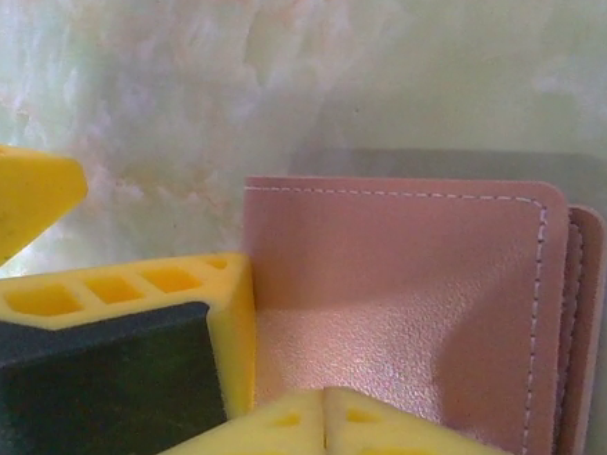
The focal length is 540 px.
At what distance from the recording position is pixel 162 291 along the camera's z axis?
0.309 feet

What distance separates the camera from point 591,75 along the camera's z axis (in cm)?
8.9

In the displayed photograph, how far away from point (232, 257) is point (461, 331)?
51mm

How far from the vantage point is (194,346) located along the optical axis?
0.088 m

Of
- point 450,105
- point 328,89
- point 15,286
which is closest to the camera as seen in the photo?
point 15,286

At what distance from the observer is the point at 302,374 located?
116mm

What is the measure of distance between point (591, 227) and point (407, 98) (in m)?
0.045

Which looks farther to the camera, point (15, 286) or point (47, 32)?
point (47, 32)

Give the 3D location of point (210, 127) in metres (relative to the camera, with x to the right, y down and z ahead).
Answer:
(-0.027, -0.029, 0.156)

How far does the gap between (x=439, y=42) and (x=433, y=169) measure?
0.085ft

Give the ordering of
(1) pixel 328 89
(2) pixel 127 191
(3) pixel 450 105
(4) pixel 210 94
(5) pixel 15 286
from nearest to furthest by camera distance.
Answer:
(5) pixel 15 286 → (3) pixel 450 105 → (1) pixel 328 89 → (4) pixel 210 94 → (2) pixel 127 191

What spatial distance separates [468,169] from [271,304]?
51 millimetres

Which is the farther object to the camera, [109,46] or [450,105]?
[109,46]

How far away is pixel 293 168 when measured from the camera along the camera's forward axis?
13.4 cm

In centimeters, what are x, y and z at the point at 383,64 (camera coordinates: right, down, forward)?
(1.8, -3.6, 11.6)

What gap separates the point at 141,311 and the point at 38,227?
0.396ft

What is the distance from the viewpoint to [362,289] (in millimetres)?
105

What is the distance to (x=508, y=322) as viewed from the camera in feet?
0.289

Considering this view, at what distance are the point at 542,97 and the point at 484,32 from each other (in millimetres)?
18

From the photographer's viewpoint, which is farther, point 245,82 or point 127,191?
point 127,191

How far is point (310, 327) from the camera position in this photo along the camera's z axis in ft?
0.372

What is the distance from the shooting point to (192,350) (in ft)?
0.289

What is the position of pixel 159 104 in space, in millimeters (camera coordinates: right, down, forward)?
(-46, -40, 173)
